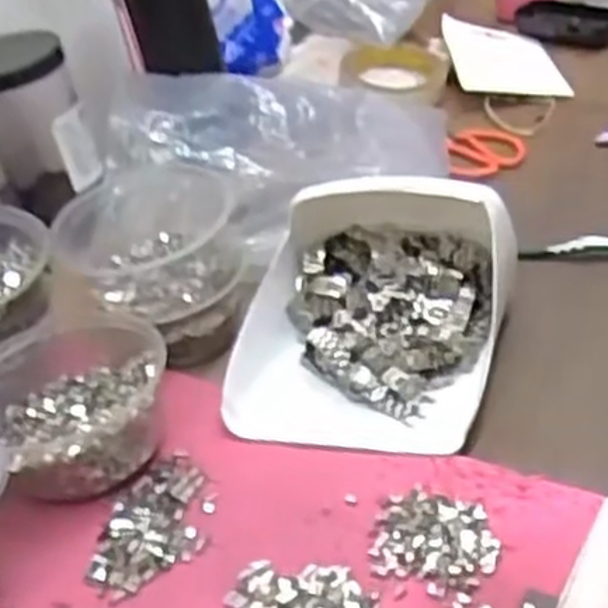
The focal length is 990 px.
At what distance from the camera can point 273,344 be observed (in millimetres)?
610

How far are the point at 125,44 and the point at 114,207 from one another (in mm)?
154

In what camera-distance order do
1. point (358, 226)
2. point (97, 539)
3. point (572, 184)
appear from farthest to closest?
point (572, 184) → point (358, 226) → point (97, 539)

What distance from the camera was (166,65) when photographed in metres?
0.783

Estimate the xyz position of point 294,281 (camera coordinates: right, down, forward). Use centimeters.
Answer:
(-0.6, -1.4, 64.0)

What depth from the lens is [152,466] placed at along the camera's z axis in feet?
1.816

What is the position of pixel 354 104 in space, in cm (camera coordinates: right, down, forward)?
(4.2, -16.3, 81.2)

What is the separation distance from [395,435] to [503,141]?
0.361 meters

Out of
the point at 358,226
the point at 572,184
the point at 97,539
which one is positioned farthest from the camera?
the point at 572,184

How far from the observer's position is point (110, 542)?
51.5cm

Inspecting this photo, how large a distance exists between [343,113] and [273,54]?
158 millimetres

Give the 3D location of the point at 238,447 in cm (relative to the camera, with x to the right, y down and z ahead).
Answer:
(-3.6, 8.0, 55.8)

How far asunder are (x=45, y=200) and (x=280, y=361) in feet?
1.072

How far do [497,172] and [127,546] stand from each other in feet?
1.401

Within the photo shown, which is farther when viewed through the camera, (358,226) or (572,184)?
(572,184)

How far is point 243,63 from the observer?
3.023 feet

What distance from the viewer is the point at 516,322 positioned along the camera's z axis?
609mm

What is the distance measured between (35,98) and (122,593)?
1.466 feet

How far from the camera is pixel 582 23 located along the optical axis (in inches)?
37.42

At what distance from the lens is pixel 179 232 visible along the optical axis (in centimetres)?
68.8

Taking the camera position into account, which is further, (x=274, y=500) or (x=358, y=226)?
(x=358, y=226)

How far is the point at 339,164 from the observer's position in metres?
0.756
